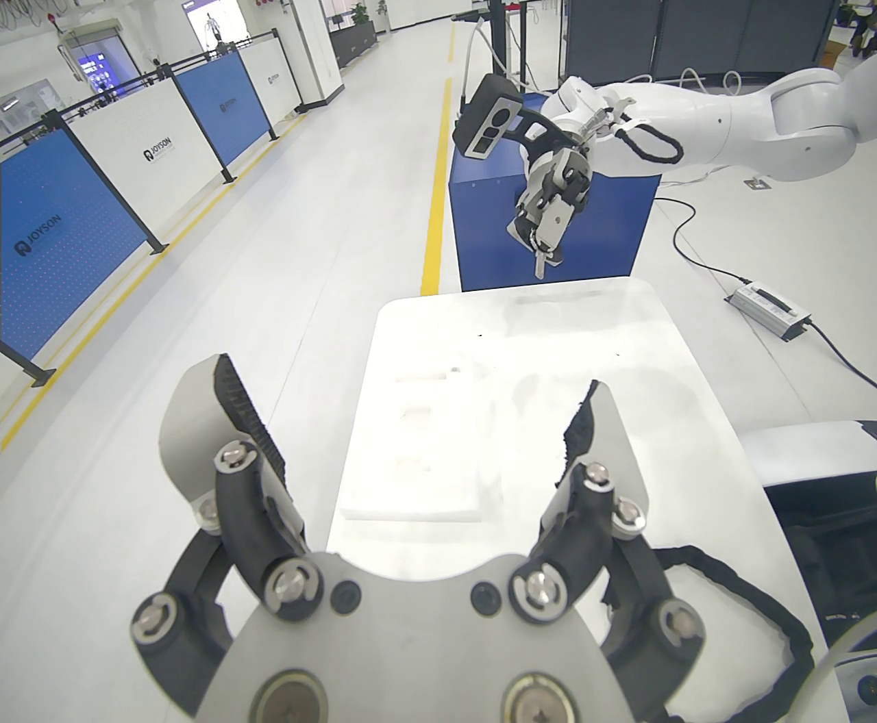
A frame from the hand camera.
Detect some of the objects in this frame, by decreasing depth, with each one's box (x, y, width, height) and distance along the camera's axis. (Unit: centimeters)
1. dark gray partition: [329, 21, 48, 47]; 572.2 cm
2. green potted plant: [351, 2, 19, 23]; 561.4 cm
3. white barrier panel: [239, 38, 62, 88]; 432.9 cm
4. blue barrier panel: [177, 53, 92, 112]; 352.6 cm
5. wall-mounted display screen: [78, 53, 46, 41]; 336.6 cm
6. dark gray partition: [565, 0, 95, 85]; 282.4 cm
7. white barrier panel: [71, 79, 150, 152]; 272.7 cm

